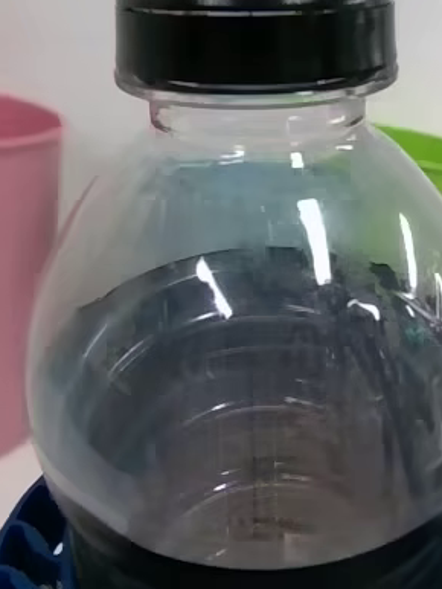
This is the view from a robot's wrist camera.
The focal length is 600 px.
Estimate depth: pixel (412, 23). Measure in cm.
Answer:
55.5 centimetres
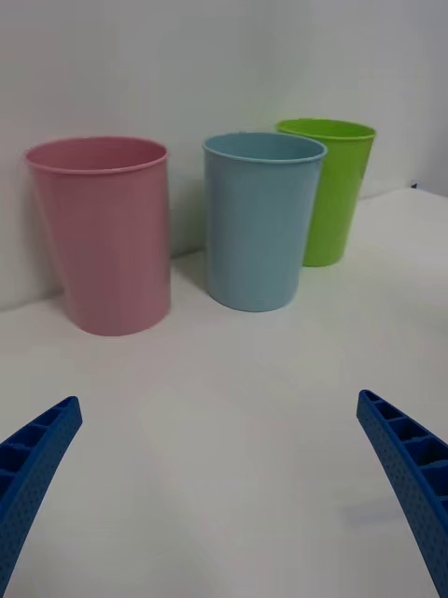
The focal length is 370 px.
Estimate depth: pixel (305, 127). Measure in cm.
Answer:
65.0 centimetres
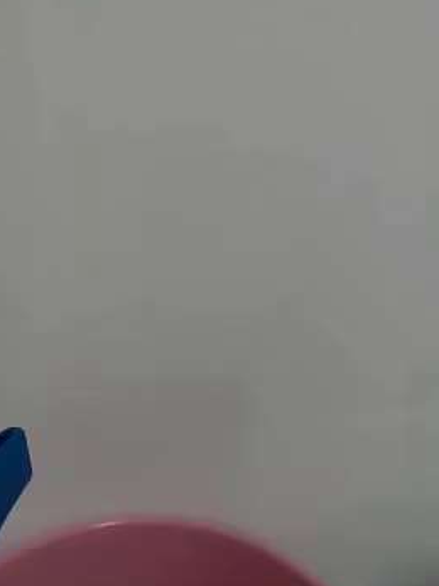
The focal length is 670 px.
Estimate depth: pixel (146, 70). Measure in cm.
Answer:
23.7 centimetres
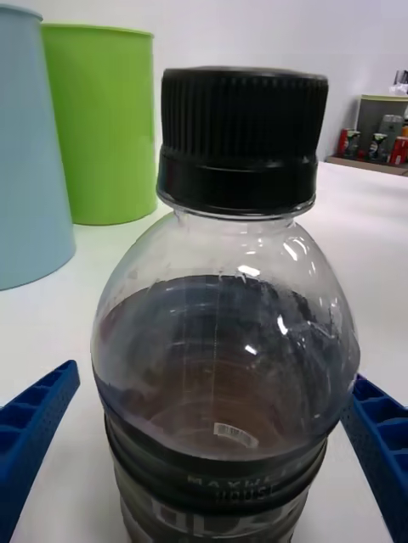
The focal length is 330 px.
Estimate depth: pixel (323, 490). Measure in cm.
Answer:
16.9 centimetres
